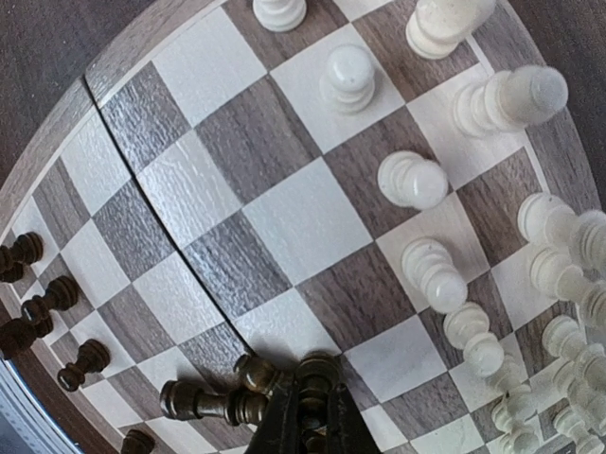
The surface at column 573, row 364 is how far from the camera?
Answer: 9.9 centimetres
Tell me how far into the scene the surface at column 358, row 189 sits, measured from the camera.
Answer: 9.5 centimetres
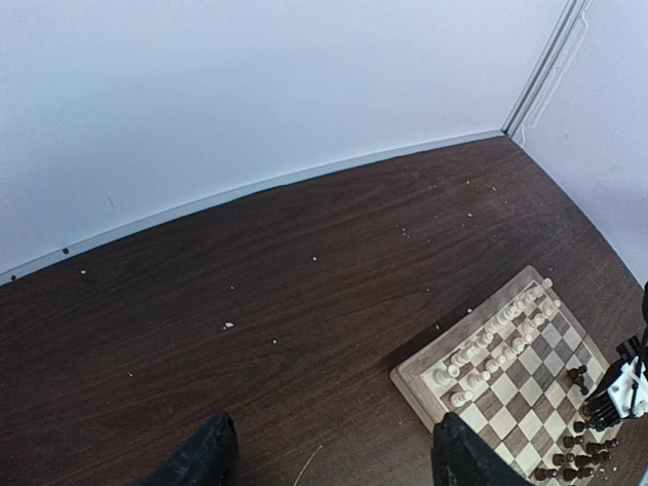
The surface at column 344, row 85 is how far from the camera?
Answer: 46.2 centimetres
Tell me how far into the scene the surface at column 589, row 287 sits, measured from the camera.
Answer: 49.2 centimetres
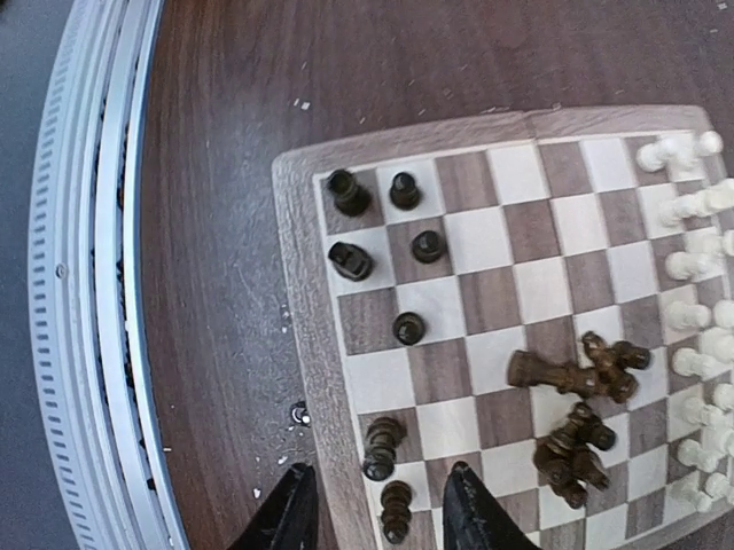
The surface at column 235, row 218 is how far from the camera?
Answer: 22.7 centimetres
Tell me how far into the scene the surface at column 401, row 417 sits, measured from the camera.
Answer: 18.6 centimetres
